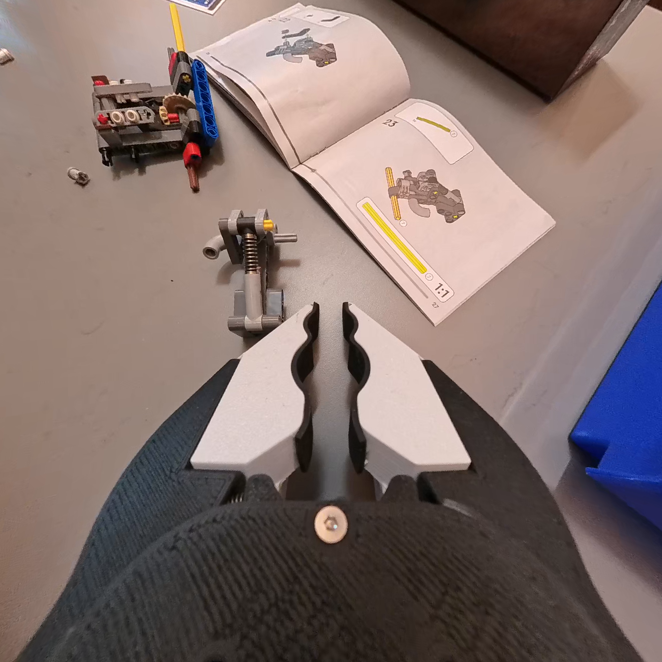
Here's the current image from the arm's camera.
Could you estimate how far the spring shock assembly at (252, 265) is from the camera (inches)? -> 5.0 inches
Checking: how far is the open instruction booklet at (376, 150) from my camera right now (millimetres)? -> 176 millimetres
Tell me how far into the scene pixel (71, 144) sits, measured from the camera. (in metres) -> 0.186 metres
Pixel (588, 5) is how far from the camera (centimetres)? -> 15.4 centimetres
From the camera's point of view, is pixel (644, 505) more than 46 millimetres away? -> Yes
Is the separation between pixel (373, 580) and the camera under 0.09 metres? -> Yes
